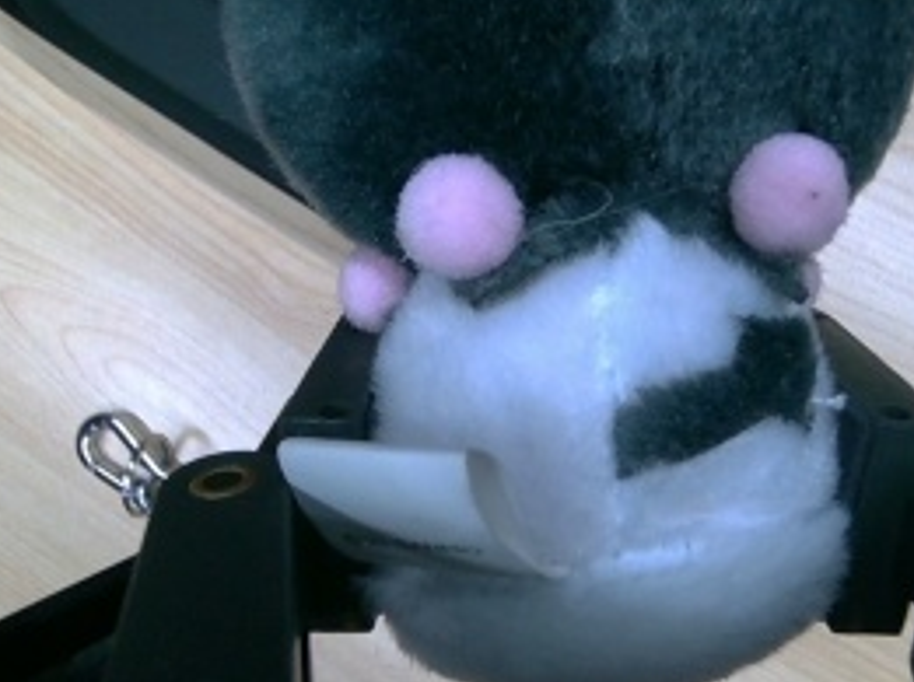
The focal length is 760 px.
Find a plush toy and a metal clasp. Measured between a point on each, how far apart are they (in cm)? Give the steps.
Plush toy: pixel (576, 92), depth ≈ 6.9 cm
Metal clasp: pixel (134, 473), depth ≈ 28.4 cm
Offset in the image plane ≈ 16.7 cm
Depth offset = 28.4 − 6.9 = 21.5 cm
Distance = √(offset in the image plane² + depth offset²) = √(16.7² + 21.5²) = 27.2 cm
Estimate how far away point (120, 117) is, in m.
0.292
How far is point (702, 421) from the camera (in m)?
0.070
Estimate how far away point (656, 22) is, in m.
0.067
